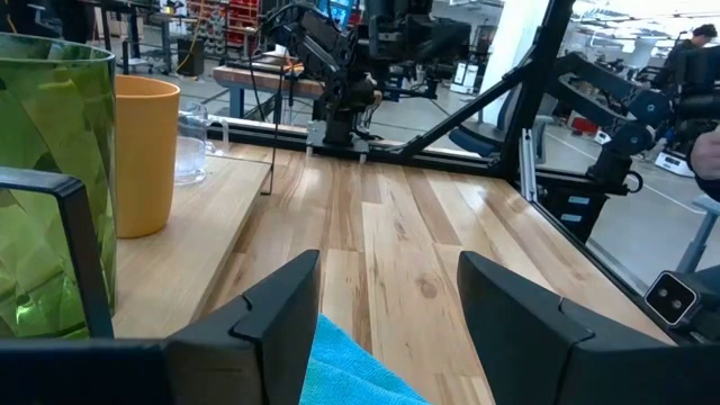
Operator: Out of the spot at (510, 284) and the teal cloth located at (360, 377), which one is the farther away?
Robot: the teal cloth located at (360, 377)
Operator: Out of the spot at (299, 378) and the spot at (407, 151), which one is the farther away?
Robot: the spot at (407, 151)
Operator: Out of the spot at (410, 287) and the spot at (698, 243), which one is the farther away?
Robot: the spot at (698, 243)
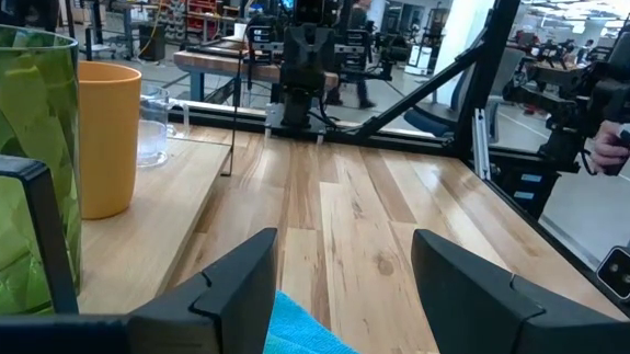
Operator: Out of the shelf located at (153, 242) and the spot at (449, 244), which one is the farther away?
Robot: the shelf located at (153, 242)
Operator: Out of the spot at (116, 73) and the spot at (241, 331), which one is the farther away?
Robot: the spot at (116, 73)
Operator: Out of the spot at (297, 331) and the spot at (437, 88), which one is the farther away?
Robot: the spot at (437, 88)
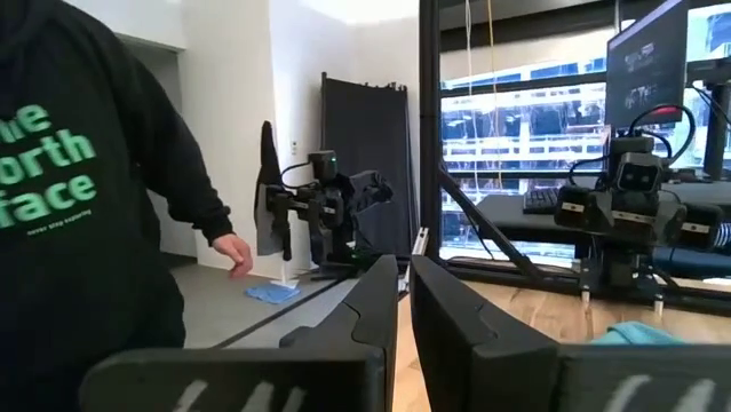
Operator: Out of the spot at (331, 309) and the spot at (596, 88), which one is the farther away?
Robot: the spot at (596, 88)
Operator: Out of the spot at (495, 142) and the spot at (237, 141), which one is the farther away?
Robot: the spot at (495, 142)
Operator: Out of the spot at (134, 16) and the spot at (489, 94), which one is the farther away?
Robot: the spot at (489, 94)
